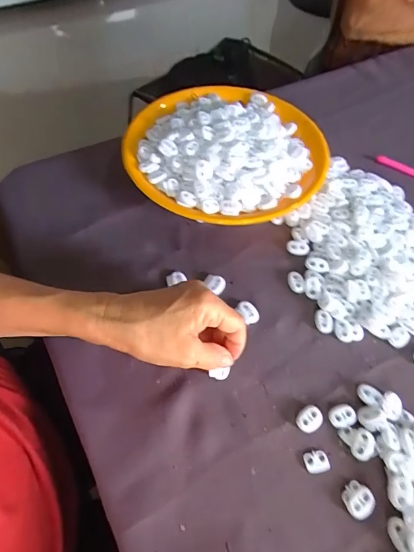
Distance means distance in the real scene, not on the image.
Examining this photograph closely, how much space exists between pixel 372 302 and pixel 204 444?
0.686ft

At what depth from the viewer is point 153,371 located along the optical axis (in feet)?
1.118

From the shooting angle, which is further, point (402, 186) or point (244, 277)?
point (402, 186)

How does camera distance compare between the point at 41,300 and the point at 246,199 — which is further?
the point at 246,199

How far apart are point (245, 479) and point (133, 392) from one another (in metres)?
0.113

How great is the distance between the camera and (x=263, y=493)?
0.968 ft

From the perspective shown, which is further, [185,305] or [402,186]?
[402,186]

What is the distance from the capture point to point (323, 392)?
335mm

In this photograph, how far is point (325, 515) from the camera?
0.948 ft

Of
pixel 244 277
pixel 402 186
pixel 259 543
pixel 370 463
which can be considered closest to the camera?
pixel 259 543

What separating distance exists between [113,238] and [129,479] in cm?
23.1

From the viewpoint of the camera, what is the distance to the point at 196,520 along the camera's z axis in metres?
0.285

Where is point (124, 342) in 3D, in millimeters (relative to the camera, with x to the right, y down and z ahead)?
(-61, 49, 286)

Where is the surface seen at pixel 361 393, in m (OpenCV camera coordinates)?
(0.135, 0.102, 0.333)

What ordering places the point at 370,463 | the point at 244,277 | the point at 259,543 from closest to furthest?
the point at 259,543 → the point at 370,463 → the point at 244,277

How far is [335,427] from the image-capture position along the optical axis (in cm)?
32.0

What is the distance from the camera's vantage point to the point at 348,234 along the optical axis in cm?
41.5

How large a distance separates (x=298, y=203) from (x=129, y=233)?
0.189 m

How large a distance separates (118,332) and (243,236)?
0.188 m

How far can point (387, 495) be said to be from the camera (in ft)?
0.972

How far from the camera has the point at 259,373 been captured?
34.2 centimetres

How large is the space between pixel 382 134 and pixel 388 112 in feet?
0.145

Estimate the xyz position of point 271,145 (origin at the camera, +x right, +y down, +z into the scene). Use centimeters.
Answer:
(7.6, -15.4, 43.7)
